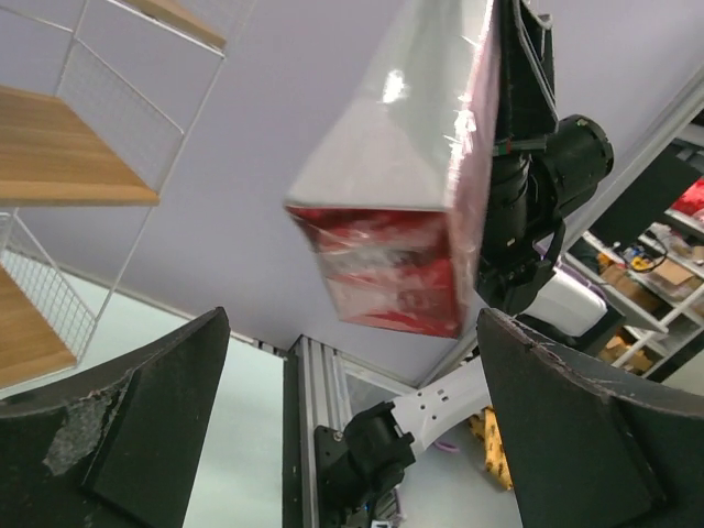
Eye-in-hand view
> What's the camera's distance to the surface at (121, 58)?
0.555 meters.
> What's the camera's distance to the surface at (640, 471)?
0.064 meters.
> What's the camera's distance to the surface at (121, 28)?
0.539 meters.
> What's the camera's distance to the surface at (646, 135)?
0.718 meters.
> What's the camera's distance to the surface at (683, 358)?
3.761 meters.
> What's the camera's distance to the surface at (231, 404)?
0.606 meters.
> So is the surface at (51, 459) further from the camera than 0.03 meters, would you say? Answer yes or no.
Yes.
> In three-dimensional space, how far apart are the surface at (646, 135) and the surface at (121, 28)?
0.811 meters.
